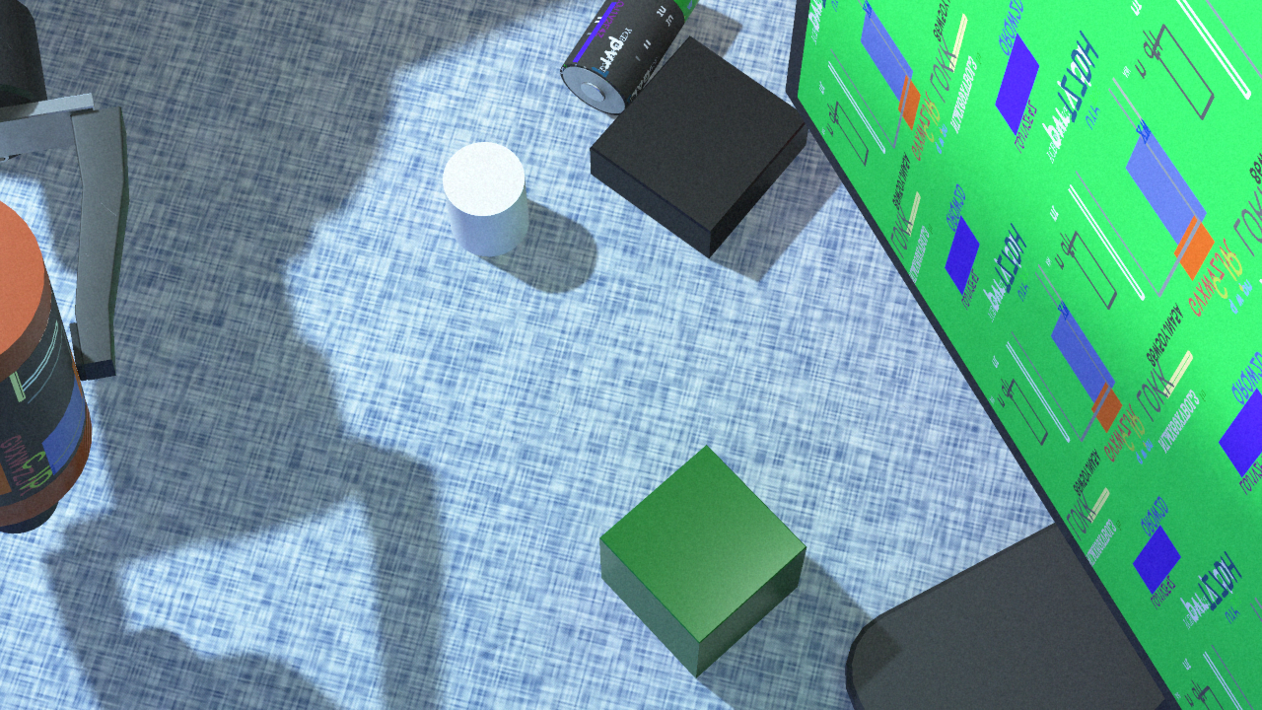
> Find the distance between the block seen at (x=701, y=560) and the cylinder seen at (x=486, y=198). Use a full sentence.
Measured point to point, the block seen at (x=701, y=560) and the cylinder seen at (x=486, y=198) are 17.4 centimetres apart.
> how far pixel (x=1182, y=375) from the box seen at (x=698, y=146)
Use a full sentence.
In the real scene, pixel (x=1182, y=375) and the box seen at (x=698, y=146) are separated by 32.4 centimetres, point to point.
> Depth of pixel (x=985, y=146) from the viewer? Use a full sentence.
The z-distance from the camera to pixel (x=985, y=146) is 70.7 centimetres.
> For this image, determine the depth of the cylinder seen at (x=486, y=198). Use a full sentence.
The cylinder seen at (x=486, y=198) appears at a camera distance of 90.7 centimetres.
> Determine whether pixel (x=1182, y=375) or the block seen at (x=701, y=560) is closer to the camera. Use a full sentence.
Between pixel (x=1182, y=375) and the block seen at (x=701, y=560), the lens is nearest to pixel (x=1182, y=375).
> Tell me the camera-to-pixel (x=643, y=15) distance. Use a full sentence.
Seen from the camera, pixel (x=643, y=15) lies at a depth of 94.6 centimetres.
